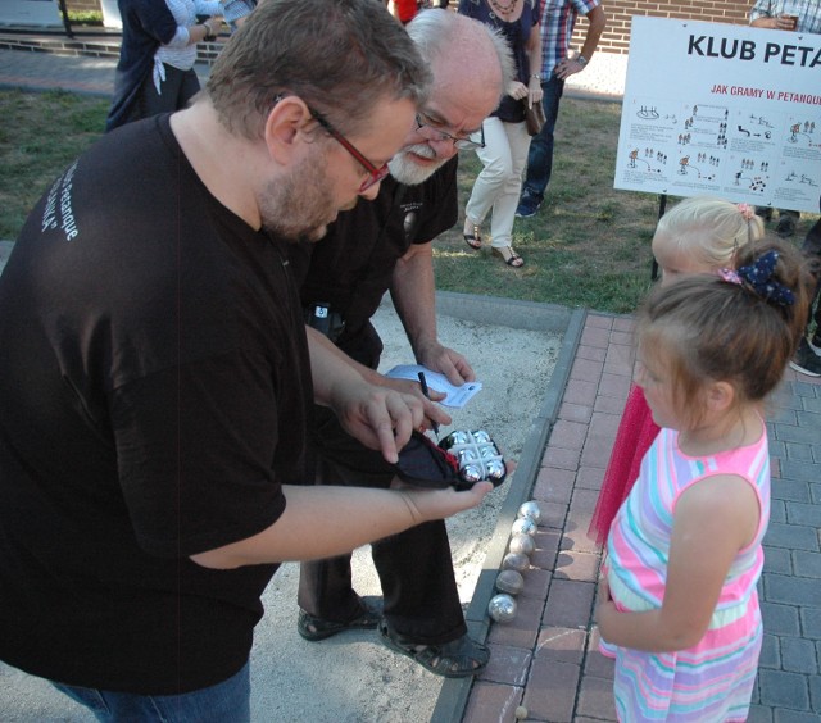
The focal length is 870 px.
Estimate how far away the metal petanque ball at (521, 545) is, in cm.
331.8
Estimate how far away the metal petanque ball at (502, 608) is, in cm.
304.3
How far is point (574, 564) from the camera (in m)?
3.32
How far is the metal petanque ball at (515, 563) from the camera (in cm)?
325.0
